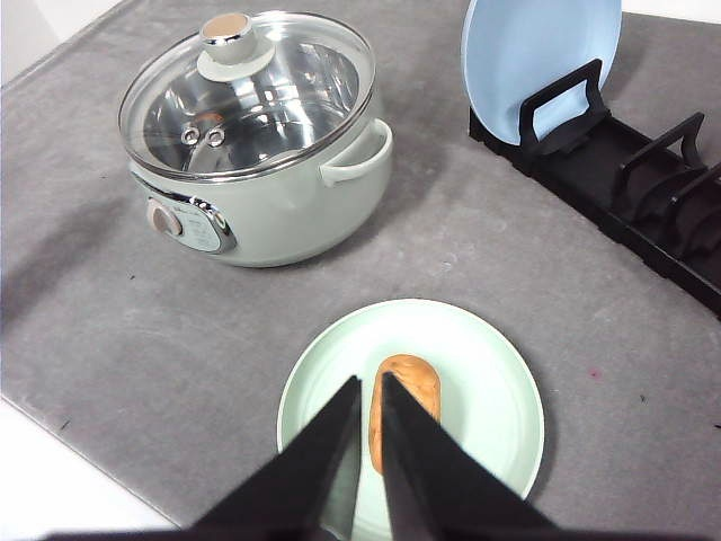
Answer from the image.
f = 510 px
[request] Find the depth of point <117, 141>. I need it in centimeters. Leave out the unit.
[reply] 67.6
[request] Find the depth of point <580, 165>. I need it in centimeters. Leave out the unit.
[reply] 53.0
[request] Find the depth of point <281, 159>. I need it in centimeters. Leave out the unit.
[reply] 40.4
